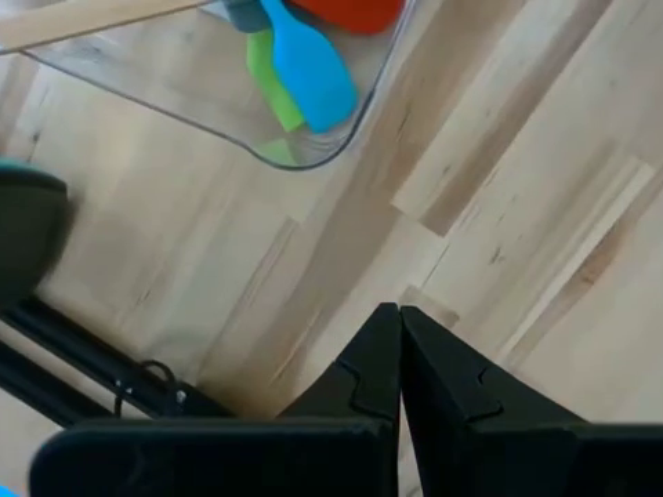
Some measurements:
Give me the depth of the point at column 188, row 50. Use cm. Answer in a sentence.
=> The point at column 188, row 50 is at a depth of 31.6cm.
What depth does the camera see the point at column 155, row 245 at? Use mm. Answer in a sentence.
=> The point at column 155, row 245 is at a depth of 349mm.
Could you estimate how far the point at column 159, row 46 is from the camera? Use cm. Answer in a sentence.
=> From the lens, the point at column 159, row 46 is about 31.9cm away.
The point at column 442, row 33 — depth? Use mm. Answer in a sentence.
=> From the viewpoint of this photo, the point at column 442, row 33 is 286mm away.
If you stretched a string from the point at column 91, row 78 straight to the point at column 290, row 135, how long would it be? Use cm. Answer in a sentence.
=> A string stretched from the point at column 91, row 78 to the point at column 290, row 135 would measure 15.2cm.
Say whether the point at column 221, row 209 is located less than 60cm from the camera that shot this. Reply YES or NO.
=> YES
